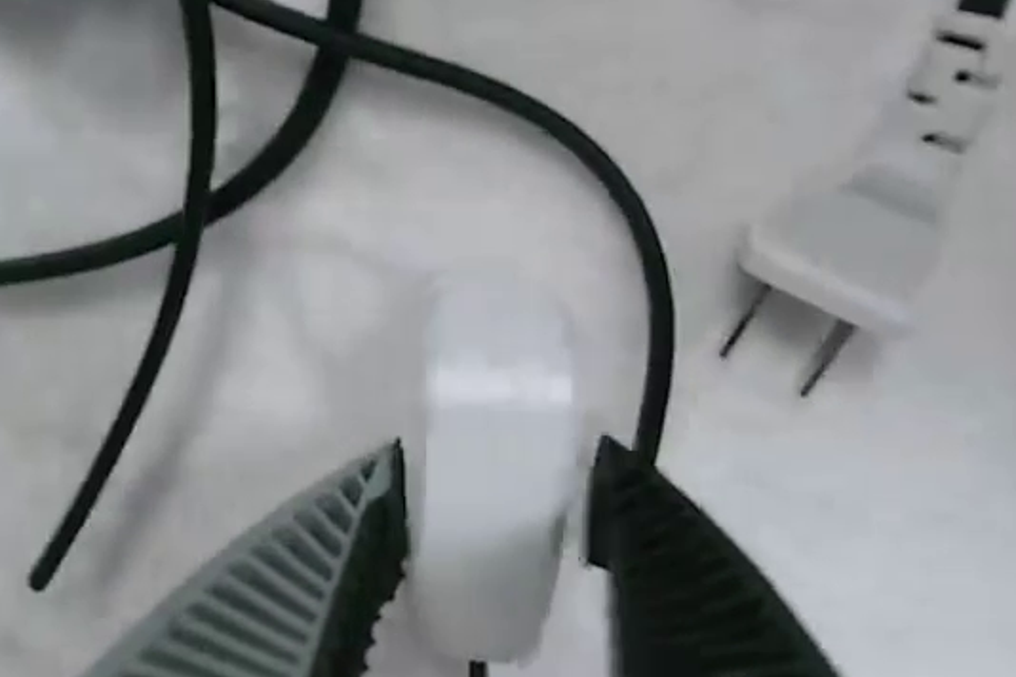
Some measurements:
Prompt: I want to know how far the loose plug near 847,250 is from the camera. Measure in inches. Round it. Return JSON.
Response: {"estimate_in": 4}

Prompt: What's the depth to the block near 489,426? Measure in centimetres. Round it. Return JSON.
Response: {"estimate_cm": 10}

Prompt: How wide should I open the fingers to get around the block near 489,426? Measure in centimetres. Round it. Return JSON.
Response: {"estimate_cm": 2}

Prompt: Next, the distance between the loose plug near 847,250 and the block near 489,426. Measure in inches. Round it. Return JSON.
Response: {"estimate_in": 2}

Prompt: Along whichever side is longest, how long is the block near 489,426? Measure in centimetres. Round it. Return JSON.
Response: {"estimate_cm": 5}

